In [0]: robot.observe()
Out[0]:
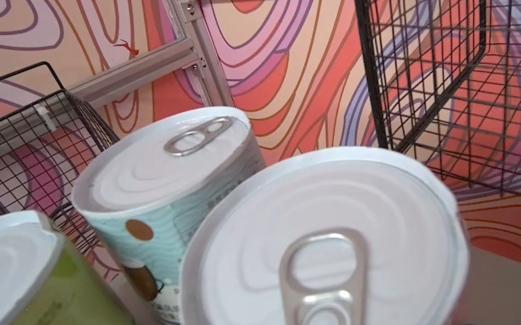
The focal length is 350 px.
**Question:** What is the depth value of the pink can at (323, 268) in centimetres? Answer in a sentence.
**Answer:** Along the camera's viewing axis, the pink can at (323, 268) is 8.7 cm out.

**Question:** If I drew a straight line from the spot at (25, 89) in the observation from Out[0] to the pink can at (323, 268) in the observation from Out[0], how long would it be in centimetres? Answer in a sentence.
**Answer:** The actual distance between the spot at (25, 89) in the observation from Out[0] and the pink can at (323, 268) in the observation from Out[0] is close to 49.3 cm.

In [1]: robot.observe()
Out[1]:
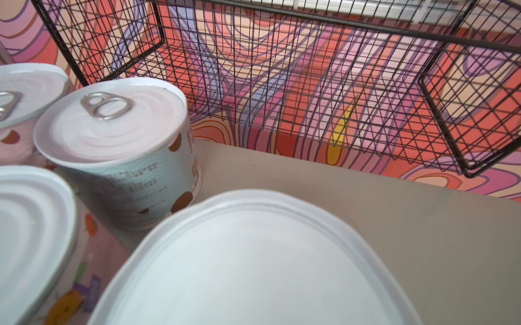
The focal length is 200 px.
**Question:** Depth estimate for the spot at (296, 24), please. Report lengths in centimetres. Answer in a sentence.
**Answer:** The camera is separated from the spot at (296, 24) by 28.8 cm.

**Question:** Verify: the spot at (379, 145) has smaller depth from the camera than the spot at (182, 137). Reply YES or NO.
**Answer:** NO.

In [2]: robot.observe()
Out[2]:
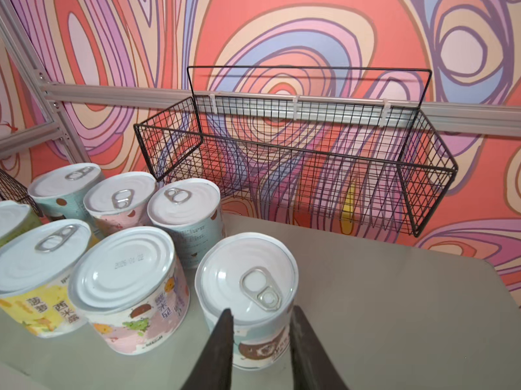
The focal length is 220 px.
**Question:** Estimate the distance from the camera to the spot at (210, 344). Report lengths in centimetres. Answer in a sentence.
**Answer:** Seen from the camera, the spot at (210, 344) lies at a depth of 7.2 cm.

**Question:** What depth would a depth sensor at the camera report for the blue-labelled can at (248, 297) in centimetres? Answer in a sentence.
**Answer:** The distance between the camera and the blue-labelled can at (248, 297) comes out to 11.9 cm.

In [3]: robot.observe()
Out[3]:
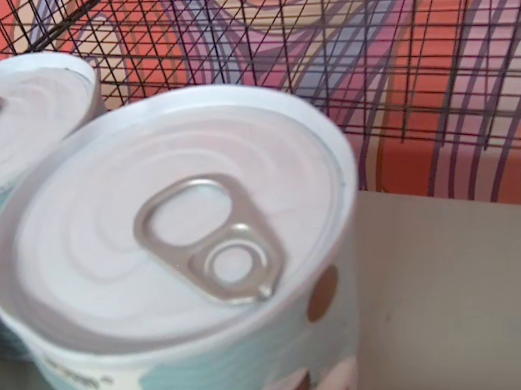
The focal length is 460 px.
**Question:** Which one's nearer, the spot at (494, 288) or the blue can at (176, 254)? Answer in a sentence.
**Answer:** Between the spot at (494, 288) and the blue can at (176, 254), the one that comes first in depth is the blue can at (176, 254).

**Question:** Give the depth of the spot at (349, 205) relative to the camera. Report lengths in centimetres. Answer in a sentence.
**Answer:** The z-distance from the camera to the spot at (349, 205) is 8.0 cm.

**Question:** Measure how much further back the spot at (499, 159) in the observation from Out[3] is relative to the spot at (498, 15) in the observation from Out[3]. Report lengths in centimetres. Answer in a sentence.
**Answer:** With the spot at (498, 15) in the observation from Out[3] set to zero depth, the spot at (499, 159) in the observation from Out[3] sits at 5.9 cm.

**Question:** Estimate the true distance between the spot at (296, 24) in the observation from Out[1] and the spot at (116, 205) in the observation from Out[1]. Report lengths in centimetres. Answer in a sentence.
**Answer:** The spot at (296, 24) in the observation from Out[1] and the spot at (116, 205) in the observation from Out[1] sit about 30.7 cm from each other.

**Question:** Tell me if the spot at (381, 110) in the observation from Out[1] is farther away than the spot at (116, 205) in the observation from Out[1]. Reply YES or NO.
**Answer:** YES.

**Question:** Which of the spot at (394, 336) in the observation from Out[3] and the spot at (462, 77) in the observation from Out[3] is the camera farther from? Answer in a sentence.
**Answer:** Depth comparison of the spot at (394, 336) in the observation from Out[3] and the spot at (462, 77) in the observation from Out[3]: the farther is the spot at (462, 77) in the observation from Out[3].

